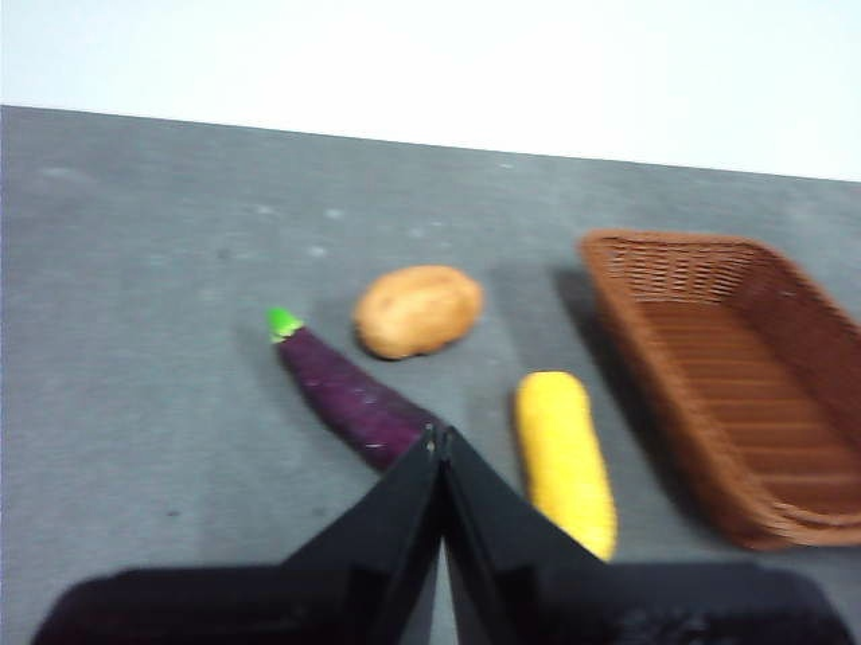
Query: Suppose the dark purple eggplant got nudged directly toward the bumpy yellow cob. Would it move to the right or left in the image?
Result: right
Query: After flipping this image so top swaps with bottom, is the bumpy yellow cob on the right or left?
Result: right
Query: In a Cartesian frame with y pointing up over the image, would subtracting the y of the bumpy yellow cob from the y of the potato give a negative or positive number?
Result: positive
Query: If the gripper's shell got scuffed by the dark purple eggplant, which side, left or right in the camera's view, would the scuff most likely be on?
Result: left
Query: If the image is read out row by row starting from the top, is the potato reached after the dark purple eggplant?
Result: no
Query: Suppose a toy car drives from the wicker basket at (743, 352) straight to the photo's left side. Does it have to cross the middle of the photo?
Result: yes
